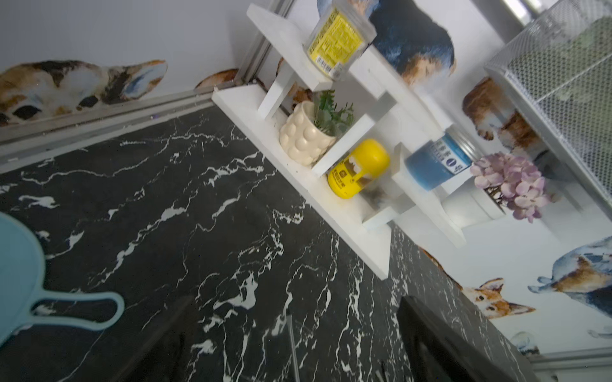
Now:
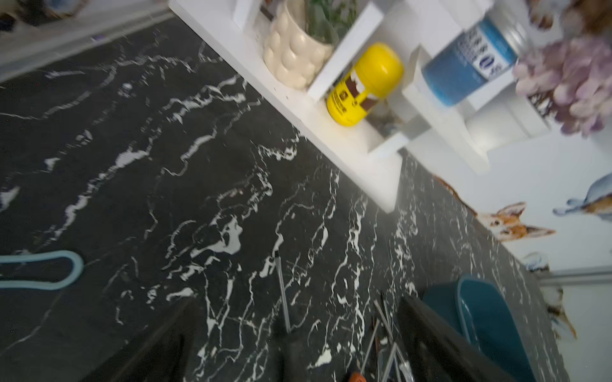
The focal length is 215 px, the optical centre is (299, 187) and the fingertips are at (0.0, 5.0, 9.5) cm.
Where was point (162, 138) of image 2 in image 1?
[197, 198]
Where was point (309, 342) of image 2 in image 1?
out of view
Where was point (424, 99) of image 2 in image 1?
[408, 183]
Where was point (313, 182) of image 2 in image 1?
[317, 245]
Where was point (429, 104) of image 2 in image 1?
[412, 187]
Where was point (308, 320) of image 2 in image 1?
out of view
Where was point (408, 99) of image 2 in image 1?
[395, 181]
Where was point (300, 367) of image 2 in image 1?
out of view
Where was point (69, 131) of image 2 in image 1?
[129, 188]
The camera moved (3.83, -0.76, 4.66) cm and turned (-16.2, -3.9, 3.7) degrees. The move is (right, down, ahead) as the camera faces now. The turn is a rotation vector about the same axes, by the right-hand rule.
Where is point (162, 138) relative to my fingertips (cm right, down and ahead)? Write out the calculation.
Match in image 1: (197, 198)
Lens distortion: small
Corrected for the turn = (197, 198) rotated by (16.2, 3.9, -3.7) degrees = (211, 143)
Disparity in x = 211 - 162 = 49 px
Pixels from centre = 211 - 299 = -88 px
Depth = (focal length * move right - pixels from centre * move ahead) / disparity = (215 * 3.83 - (-88) * 4.66) / 49 = (823.45 - (-410.08)) / 49 = 1233.53 / 49 = 25.2 cm
Right of the camera ≈ -16.2 cm
Down from the camera ≈ -5.3 cm
Offset = (right, down, depth) - fingertips = (-16.2, -5.3, 25.2) - (0.0, 5.0, 9.5) = (-16.2, -10.3, 15.7) cm
Between the fingers? no
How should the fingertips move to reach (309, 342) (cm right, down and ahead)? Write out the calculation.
Match in image 1: out of view, so can't triangulate
Depth ≈ 23.8 cm
Right of the camera ≈ 1.1 cm
Down from the camera ≈ 16.2 cm
Offset = (right, down, depth) - fingertips = (1.1, 16.2, 23.8) - (0.0, 5.0, 9.5) = (1.1, 11.2, 14.3) cm
Between the fingers? no
